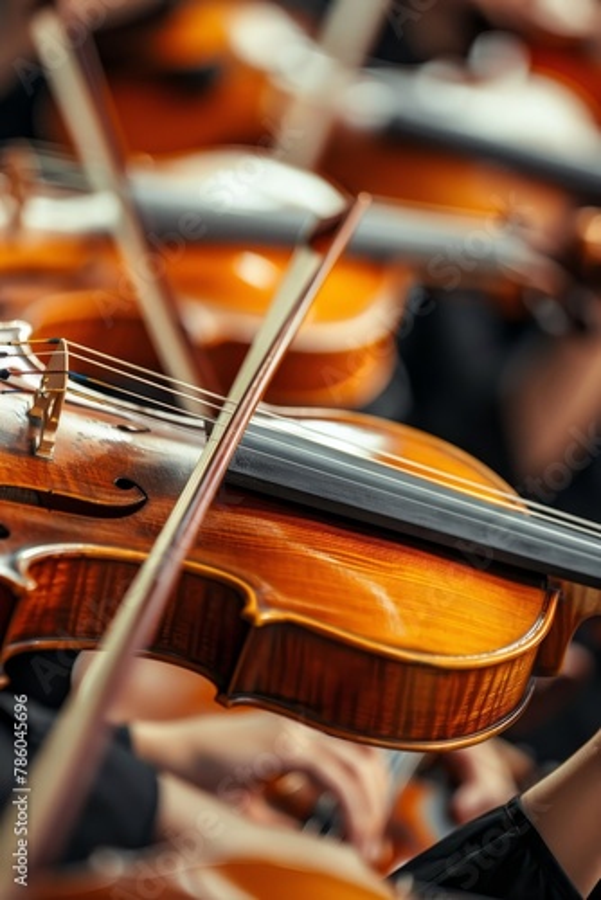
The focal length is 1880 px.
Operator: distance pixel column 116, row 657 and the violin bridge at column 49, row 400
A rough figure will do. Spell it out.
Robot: Eleven centimetres.
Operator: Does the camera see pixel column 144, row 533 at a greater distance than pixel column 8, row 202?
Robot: No.
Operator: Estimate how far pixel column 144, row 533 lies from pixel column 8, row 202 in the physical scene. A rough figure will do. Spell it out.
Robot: Thirty-four centimetres.
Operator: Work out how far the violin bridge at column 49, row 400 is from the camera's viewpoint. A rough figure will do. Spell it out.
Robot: Fifty-nine centimetres.
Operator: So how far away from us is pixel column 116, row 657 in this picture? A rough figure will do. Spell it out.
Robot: Fifty-two centimetres.
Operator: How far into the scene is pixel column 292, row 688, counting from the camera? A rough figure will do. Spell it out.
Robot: Fifty-eight centimetres.
